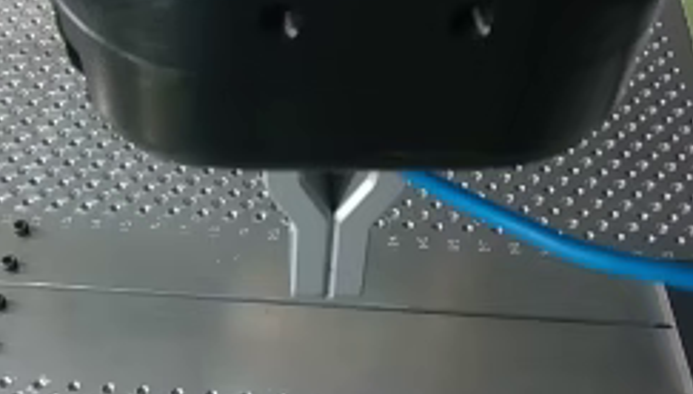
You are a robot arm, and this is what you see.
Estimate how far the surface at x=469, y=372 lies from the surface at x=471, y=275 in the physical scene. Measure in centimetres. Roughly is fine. I'd say 7 centimeters.
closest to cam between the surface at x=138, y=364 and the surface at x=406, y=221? The surface at x=138, y=364 is closer to the camera.
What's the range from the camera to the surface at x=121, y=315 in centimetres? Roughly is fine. It's 52 centimeters away.
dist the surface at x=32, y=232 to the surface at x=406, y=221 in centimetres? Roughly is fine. I get 25 centimeters.
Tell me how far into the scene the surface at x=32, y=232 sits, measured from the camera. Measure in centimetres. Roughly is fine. Maybe 56 centimeters.
